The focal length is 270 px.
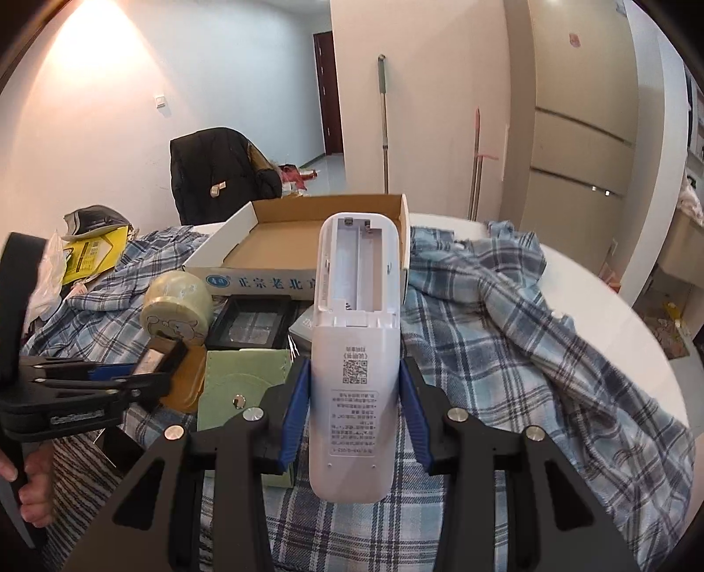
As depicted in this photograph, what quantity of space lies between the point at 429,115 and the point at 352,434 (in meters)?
1.537

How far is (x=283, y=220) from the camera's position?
407 millimetres

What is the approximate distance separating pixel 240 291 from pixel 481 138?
1.475m

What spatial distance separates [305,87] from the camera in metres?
3.013

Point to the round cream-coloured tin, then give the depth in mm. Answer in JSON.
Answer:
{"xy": [176, 308], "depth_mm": 192}

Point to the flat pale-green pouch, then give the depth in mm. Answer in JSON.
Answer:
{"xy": [238, 374], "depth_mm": 173}

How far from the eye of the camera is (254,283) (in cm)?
25.5

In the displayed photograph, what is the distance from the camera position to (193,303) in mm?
207

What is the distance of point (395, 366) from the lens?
0.110 meters

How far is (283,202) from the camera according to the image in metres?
0.390

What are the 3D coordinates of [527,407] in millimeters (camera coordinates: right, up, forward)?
(132, -85, 157)

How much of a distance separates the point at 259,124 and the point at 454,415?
3.136m

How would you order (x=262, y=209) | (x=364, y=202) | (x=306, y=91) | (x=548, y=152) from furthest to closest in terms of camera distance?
(x=306, y=91)
(x=548, y=152)
(x=262, y=209)
(x=364, y=202)

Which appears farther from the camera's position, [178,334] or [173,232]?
[173,232]

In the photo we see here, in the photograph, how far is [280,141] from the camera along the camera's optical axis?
2817 millimetres

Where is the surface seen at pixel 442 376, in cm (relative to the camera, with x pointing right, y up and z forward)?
(6.9, -6.2, 18.9)

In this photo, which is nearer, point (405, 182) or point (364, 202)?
point (364, 202)

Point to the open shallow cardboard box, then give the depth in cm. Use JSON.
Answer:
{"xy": [304, 220], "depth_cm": 40.0}

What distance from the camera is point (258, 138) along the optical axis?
8.005ft

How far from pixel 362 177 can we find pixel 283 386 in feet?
5.320
